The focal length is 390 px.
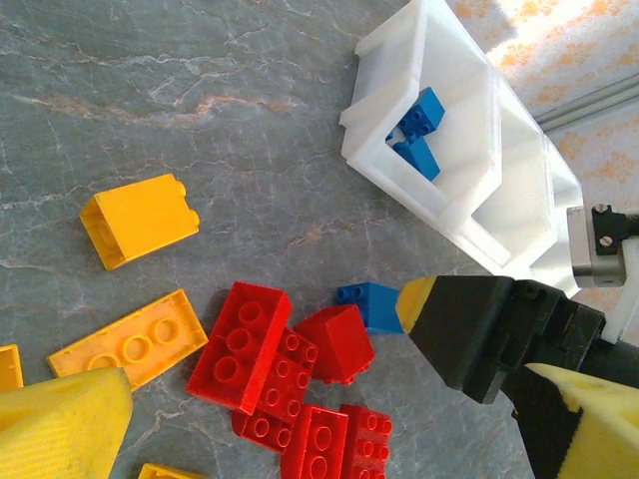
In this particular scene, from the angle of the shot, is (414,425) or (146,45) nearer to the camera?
(146,45)

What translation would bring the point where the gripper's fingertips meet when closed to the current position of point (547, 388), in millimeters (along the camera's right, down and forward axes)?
(46, -5, -15)

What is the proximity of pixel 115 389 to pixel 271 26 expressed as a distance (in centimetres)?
30.0

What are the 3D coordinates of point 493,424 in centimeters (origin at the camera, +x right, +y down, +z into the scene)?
(18.2, 18.8, 39.6)

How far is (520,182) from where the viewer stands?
44.9 centimetres

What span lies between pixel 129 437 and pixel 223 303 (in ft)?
0.263

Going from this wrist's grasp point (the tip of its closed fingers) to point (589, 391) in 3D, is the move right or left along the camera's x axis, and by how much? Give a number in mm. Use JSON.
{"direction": "right", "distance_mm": 51}

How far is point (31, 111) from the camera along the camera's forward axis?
0.609 ft

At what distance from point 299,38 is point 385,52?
0.075 m

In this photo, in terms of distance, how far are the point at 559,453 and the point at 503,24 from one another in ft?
2.119

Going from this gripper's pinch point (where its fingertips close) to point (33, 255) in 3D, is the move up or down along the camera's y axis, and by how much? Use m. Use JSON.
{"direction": "up", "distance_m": 0.028}

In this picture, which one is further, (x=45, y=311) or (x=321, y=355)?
(x=321, y=355)

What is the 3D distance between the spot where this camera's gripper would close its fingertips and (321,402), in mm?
183

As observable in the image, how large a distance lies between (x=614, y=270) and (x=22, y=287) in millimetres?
281

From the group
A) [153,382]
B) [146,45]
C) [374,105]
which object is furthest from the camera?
[374,105]

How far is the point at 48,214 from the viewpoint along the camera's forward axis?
181mm

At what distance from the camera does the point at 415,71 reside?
0.286 metres

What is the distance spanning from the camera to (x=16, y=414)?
72mm

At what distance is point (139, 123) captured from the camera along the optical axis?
0.721 feet

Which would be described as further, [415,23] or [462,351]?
[415,23]

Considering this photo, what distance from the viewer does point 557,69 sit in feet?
2.124

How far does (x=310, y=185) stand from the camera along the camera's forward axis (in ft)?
0.981

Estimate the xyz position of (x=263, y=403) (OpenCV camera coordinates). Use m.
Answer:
(-0.028, 0.088, 0.210)

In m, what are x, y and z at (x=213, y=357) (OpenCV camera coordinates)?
(-0.053, 0.061, 0.205)

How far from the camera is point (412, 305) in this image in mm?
212

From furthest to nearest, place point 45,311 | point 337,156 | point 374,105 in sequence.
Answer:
1. point 337,156
2. point 374,105
3. point 45,311

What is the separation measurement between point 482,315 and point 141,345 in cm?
16.4
